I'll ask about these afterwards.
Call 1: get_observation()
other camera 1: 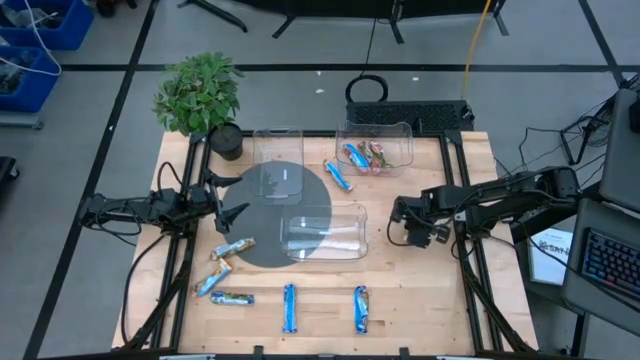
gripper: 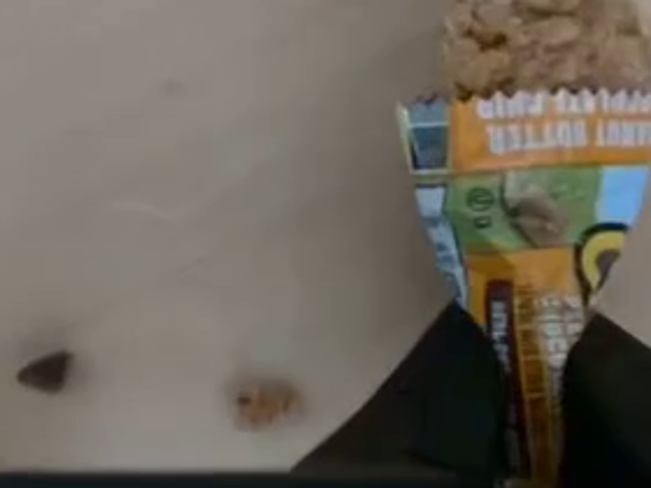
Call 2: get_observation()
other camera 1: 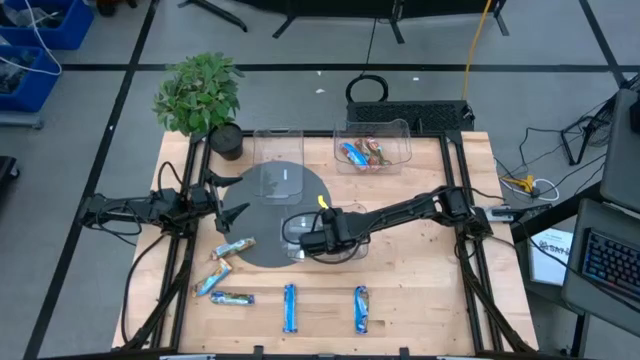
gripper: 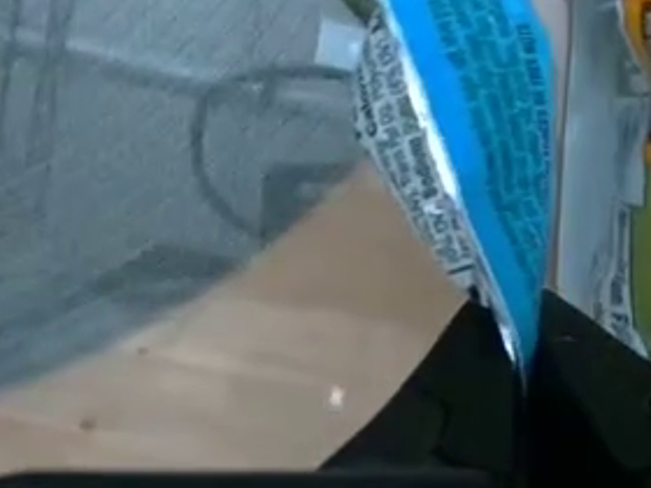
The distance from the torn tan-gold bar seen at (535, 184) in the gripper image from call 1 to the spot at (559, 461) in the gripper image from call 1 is 3.1 cm.
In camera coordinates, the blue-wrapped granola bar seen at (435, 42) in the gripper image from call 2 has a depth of 9.1 cm.
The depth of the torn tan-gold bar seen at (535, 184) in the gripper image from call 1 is 8.3 cm.
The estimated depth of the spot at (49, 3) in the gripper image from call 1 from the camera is 10.3 cm.
